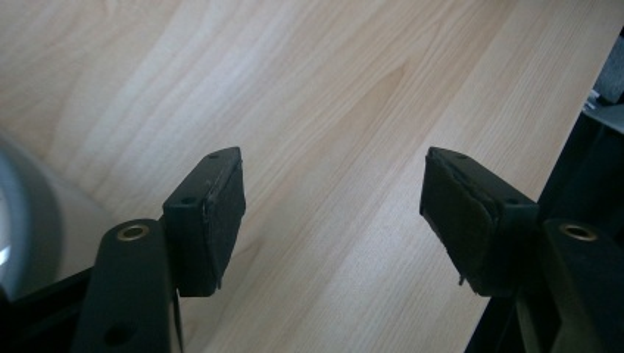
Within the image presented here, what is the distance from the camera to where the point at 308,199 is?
17.8cm

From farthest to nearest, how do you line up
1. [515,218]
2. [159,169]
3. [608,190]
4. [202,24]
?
[608,190] → [202,24] → [159,169] → [515,218]

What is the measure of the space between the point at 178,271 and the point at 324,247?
0.341ft

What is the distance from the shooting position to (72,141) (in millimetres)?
164

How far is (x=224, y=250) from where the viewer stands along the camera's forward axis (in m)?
0.09

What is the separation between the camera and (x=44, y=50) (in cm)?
17.2

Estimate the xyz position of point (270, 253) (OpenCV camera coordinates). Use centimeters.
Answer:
(-2.2, 4.0, 16.8)

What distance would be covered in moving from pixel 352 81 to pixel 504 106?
0.11m

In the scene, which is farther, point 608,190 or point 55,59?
point 608,190

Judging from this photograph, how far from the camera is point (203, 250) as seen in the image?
0.08 meters

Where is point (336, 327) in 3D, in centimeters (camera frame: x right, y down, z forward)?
(1.2, 7.8, 16.5)

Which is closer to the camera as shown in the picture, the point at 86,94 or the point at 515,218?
the point at 515,218

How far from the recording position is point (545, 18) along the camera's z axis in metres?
0.24

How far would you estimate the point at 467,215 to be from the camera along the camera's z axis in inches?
3.29

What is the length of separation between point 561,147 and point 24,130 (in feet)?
1.05

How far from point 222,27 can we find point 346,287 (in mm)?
169

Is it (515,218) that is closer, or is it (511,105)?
(515,218)

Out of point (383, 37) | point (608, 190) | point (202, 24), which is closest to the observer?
point (202, 24)

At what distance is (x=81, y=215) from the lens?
0.12 metres

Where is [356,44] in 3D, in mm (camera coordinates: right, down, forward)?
(29, -86, 208)

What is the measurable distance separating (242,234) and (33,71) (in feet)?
0.46

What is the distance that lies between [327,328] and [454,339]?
71 mm

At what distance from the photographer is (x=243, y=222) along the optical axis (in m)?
0.17
